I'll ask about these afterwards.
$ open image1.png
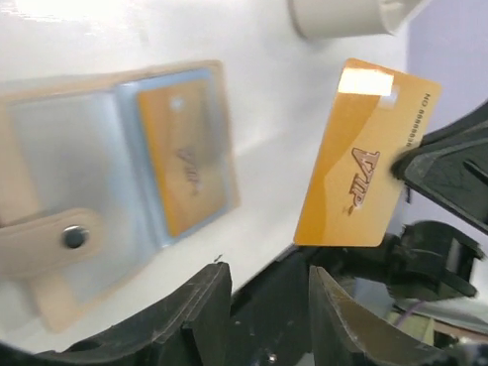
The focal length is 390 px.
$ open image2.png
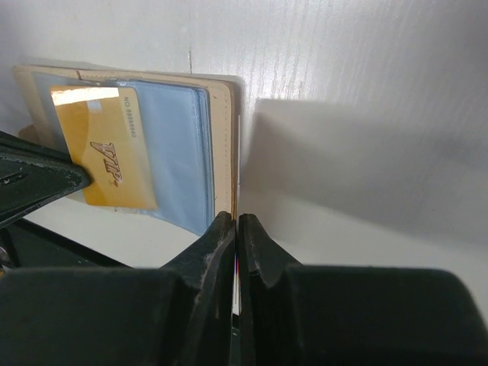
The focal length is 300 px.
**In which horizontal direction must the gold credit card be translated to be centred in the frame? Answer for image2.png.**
right

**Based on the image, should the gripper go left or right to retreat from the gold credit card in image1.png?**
left

